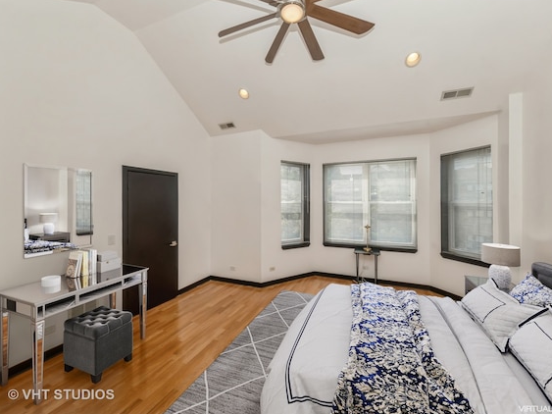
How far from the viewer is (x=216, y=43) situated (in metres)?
3.17

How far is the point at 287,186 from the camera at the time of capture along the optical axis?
4724mm

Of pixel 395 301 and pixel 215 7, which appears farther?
pixel 215 7

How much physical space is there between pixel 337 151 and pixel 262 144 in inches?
57.6

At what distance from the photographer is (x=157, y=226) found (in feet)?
12.1

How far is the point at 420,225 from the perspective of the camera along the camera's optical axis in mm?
4084

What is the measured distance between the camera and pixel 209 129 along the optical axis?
181 inches

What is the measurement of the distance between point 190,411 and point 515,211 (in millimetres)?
3849

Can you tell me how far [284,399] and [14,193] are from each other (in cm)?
277

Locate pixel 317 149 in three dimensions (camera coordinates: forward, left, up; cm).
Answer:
(486, -82, 113)

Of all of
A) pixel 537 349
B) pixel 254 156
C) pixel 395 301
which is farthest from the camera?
pixel 254 156

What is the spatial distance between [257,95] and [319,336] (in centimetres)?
326

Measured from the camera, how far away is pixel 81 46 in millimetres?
2792

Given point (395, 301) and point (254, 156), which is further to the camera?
point (254, 156)

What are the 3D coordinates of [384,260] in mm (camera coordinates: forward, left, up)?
(4361, -1946, -948)

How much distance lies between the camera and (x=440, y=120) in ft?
11.1

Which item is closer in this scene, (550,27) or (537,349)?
(537,349)

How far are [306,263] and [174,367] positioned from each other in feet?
9.84

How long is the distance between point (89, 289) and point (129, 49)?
2937mm

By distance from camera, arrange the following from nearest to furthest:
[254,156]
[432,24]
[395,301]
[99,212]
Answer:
[395,301]
[432,24]
[99,212]
[254,156]

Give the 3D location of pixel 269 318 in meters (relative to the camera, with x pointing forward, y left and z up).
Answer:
(3.19, 0.08, -1.41)

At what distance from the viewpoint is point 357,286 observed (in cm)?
257

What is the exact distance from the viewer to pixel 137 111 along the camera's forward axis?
11.2ft
